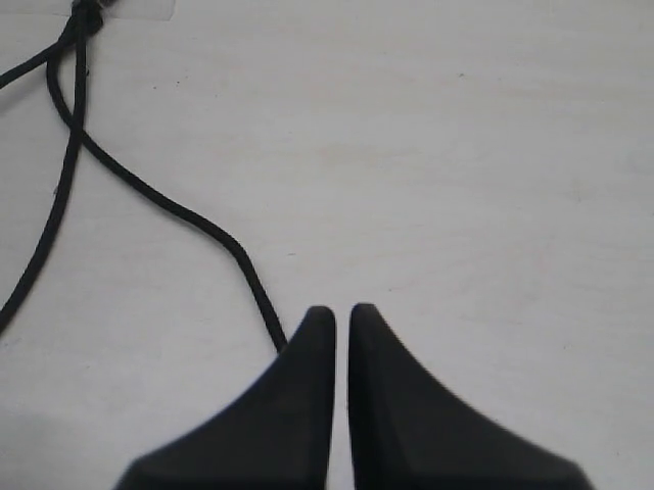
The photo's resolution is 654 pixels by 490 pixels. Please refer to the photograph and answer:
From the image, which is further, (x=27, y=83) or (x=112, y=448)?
(x=27, y=83)

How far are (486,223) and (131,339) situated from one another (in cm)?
21.1

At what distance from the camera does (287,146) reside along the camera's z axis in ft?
1.090

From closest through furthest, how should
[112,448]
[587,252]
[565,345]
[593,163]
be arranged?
1. [112,448]
2. [565,345]
3. [587,252]
4. [593,163]

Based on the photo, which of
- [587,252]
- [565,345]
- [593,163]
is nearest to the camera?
[565,345]

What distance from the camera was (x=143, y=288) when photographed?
11.05 inches

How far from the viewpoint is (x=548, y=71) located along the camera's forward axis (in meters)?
0.368

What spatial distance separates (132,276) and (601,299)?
10.24 inches

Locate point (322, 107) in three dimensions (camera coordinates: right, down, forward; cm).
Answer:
(-0.2, -8.2, 35.0)

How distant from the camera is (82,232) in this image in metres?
0.299

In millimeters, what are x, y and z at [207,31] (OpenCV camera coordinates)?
(-90, -149, 389)

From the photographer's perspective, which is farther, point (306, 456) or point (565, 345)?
point (565, 345)

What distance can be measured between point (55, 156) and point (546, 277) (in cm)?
30.9

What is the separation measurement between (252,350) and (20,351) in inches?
4.70

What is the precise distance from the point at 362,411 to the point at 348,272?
0.653 ft

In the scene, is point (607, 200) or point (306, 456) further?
point (607, 200)

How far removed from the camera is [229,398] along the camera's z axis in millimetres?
252

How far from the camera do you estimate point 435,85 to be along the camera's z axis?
0.361 meters

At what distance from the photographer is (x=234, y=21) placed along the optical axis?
1.295 ft

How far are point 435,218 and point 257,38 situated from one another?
0.655 ft

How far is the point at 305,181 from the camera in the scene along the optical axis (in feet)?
1.043

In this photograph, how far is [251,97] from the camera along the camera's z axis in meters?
0.354

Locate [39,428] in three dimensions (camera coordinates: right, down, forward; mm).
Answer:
(-138, 98, 245)
